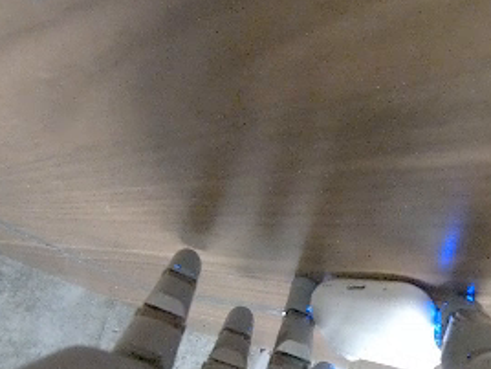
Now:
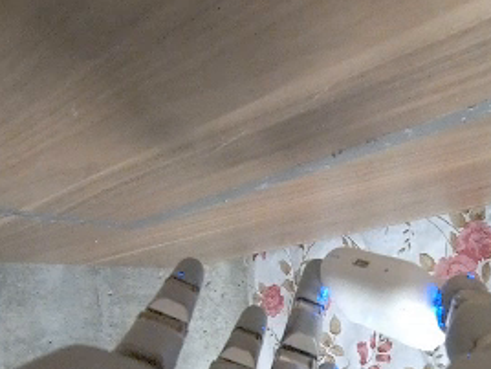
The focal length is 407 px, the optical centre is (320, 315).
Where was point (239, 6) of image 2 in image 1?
[262, 203]
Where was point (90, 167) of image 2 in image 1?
[118, 244]
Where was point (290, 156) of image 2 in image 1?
hidden
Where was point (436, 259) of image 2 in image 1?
out of view
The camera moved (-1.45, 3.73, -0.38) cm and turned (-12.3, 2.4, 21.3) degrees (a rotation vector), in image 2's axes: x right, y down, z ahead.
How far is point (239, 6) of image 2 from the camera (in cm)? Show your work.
In image 1: (262, 203)
Lens distortion: small, but non-square pixels can throw off triangulation
Depth by eye: about 12.3 cm
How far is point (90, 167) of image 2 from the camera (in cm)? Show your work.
In image 1: (118, 244)
Lens distortion: small, but non-square pixels can throw off triangulation
Depth by eye: about 23.2 cm
